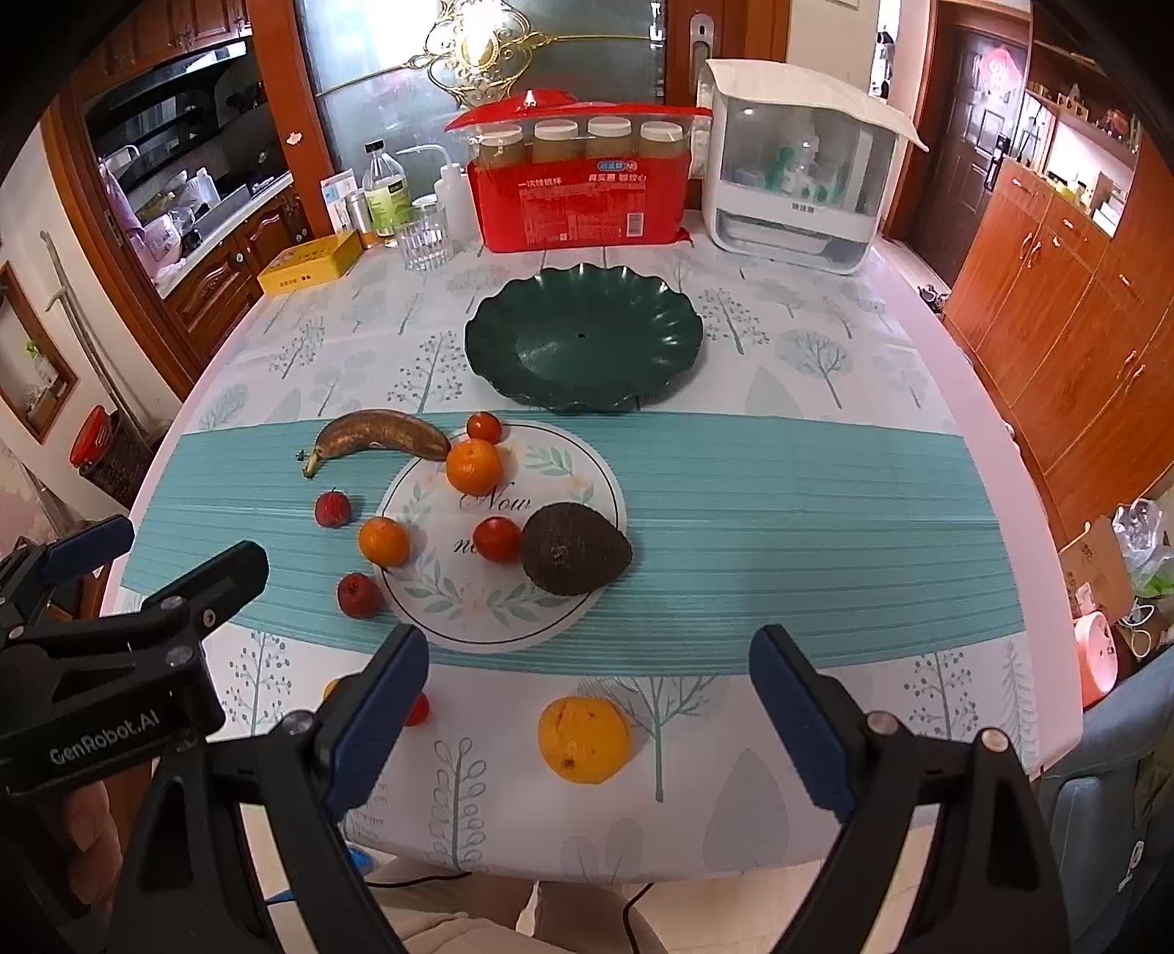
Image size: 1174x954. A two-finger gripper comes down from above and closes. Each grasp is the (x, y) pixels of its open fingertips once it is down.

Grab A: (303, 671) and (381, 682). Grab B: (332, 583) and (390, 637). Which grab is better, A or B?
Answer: B

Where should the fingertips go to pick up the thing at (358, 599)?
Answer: [[329, 600], [406, 588]]

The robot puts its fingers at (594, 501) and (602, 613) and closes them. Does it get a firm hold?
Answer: Yes

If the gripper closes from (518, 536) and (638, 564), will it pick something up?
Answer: Yes

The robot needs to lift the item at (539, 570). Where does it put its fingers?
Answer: [[521, 600], [613, 510]]

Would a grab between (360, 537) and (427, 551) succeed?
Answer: Yes

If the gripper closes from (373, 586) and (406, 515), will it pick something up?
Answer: No

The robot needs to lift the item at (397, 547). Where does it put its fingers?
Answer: [[351, 539], [432, 566]]

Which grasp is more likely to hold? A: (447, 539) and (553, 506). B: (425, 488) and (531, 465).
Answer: B

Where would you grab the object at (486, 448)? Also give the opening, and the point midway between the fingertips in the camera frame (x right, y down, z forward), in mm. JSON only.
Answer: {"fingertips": [[440, 492], [513, 460]], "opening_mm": 65, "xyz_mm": [-90, -23, 355]}

